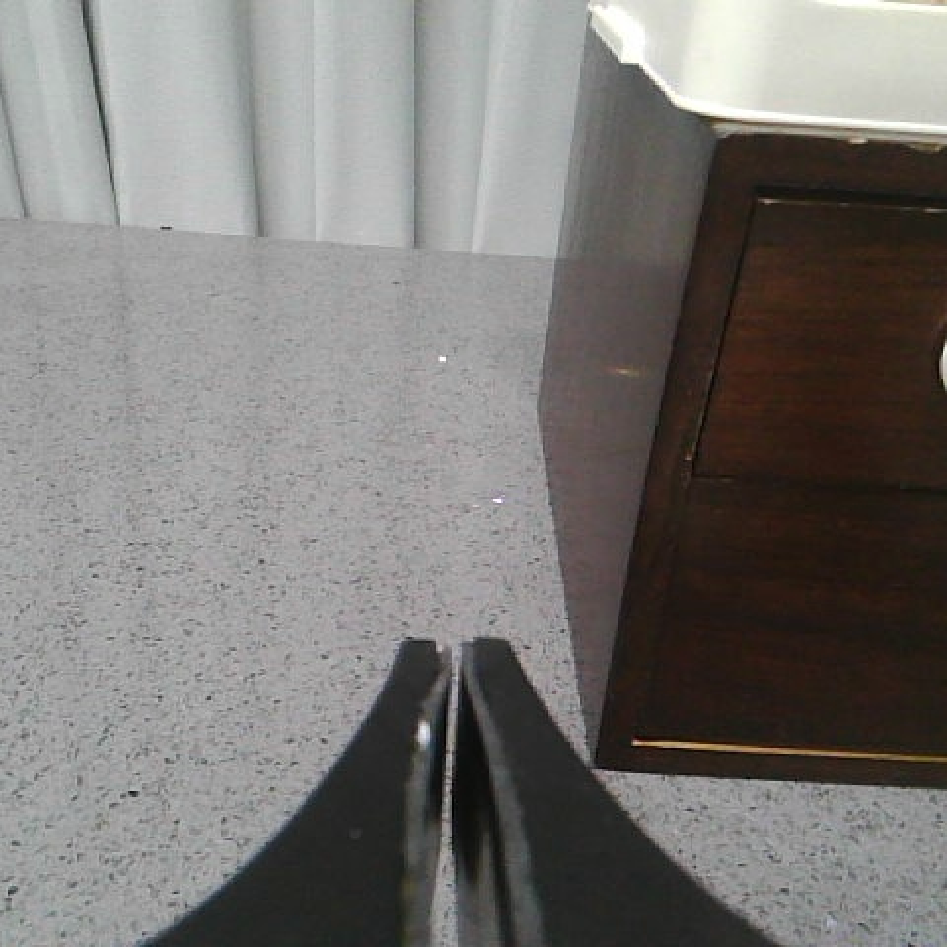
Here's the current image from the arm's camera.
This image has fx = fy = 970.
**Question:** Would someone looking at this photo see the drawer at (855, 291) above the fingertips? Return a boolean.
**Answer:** true

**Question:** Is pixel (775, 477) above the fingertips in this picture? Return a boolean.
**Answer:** true

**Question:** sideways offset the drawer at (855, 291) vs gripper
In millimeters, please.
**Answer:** right: 100 mm

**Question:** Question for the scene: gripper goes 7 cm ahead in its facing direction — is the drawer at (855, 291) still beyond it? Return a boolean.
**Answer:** true

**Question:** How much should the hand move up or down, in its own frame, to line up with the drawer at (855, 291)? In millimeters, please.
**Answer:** up: 20 mm

